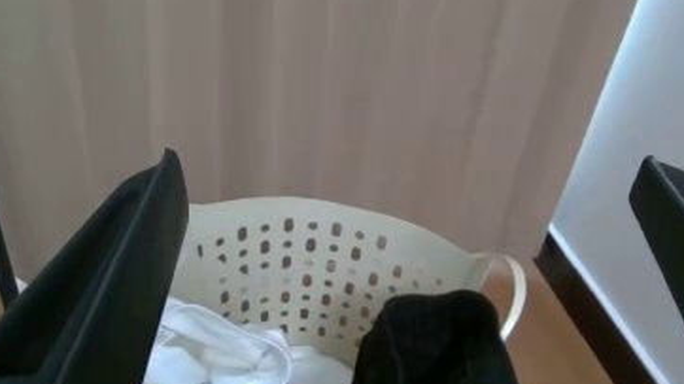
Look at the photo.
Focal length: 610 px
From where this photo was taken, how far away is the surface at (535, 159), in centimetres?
around 131.4 centimetres
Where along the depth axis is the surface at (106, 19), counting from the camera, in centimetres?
around 92.9 centimetres
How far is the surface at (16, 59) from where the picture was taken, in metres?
around 0.918 metres
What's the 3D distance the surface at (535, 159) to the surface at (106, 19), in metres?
around 0.883 metres
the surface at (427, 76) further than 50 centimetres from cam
yes
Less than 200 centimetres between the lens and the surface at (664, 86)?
yes
